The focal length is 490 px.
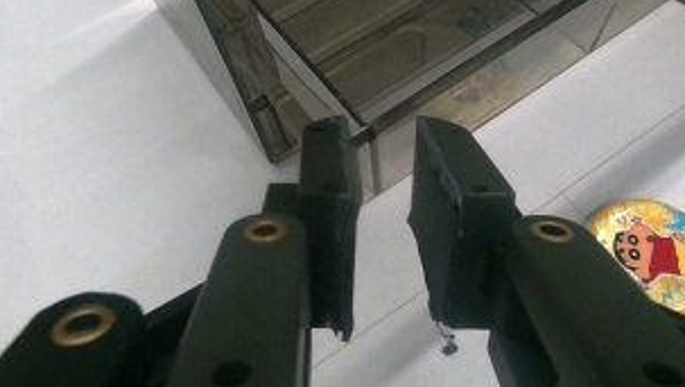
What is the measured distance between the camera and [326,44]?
210 mm

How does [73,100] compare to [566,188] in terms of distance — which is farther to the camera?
[73,100]

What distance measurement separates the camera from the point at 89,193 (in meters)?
0.212

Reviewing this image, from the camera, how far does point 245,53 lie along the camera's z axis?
0.511 ft

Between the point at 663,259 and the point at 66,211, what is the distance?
231 mm

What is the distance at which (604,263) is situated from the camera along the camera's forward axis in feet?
0.229

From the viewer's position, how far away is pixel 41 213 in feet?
0.686

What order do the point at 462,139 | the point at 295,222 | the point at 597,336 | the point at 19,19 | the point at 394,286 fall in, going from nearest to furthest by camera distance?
the point at 597,336, the point at 295,222, the point at 462,139, the point at 394,286, the point at 19,19

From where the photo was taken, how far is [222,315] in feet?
0.200

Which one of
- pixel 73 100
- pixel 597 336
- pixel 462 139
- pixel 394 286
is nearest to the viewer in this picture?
pixel 597 336

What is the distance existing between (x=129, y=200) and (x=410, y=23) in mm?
141

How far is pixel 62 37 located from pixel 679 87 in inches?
11.85

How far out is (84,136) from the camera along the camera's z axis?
22.8cm

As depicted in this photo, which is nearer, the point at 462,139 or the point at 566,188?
the point at 462,139

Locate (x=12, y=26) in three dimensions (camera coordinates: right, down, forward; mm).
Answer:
(-184, -93, 274)

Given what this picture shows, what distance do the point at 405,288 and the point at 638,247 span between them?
0.266 feet

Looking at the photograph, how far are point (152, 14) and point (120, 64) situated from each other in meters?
0.036

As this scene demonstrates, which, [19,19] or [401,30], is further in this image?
[19,19]

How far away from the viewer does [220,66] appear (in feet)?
0.553

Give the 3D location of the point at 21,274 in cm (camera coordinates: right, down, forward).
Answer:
(-12.9, 3.3, 19.5)

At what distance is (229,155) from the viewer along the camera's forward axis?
0.213 meters

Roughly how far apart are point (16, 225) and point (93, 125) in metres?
0.056

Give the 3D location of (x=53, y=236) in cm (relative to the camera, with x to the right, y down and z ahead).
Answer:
(-12.0, 1.8, 20.3)
